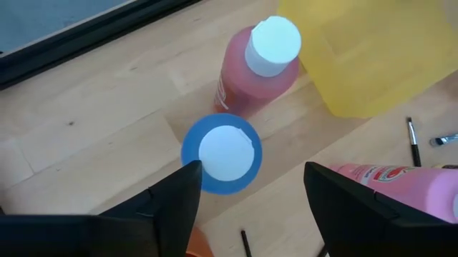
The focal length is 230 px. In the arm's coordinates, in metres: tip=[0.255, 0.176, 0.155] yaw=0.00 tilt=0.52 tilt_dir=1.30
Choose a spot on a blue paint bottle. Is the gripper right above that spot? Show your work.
Blue paint bottle: at (221, 154)
Spot straight below the gripper: (245, 170)
Gap right in the image ~ -0.013 m
Gap up in the image ~ 0.008 m
Image right, in the arm's axes = (cos(yaw), sin(yaw)) = (cos(0.00), sin(0.00)) = (1.000, 0.000)
Image up, in the arm's axes = (-sin(yaw), cos(yaw)) = (0.000, 1.000)
Move = gap right * image right + gap up * image up = -0.013 * (1.000, 0.000) + 0.008 * (0.000, 1.000) = (-0.013, 0.008) m
Target = tip + move = (0.255, 0.176) + (-0.013, 0.008) = (0.242, 0.184) m
Length of the move = sqrt((-0.013)**2 + 0.008**2) = 0.015 m
Lined up (within 0.02 m)? 0.015 < 0.02, so yes
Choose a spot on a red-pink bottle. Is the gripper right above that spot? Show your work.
Red-pink bottle: at (260, 68)
Spot straight below the gripper: (245, 170)
Gap right in the image ~ 0.010 m
Gap up in the image ~ 0.058 m
Image right, in the arm's axes = (cos(yaw), sin(yaw)) = (cos(0.00), sin(0.00)) = (1.000, 0.000)
Image up, in the arm's axes = (-sin(yaw), cos(yaw)) = (0.000, 1.000)
Move = gap right * image right + gap up * image up = 0.010 * (1.000, 0.000) + 0.058 * (0.000, 1.000) = (0.010, 0.058) m
Target = tip + move = (0.255, 0.176) + (0.010, 0.058) = (0.265, 0.234) m
Length of the move = sqrt(0.010**2 + 0.058**2) = 0.059 m
Lined up (within 0.02 m)? 0.059 >= 0.02, so no
